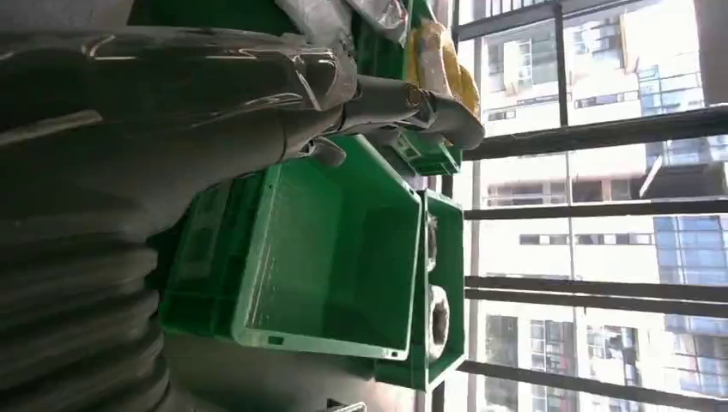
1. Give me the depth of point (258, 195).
14 inches.
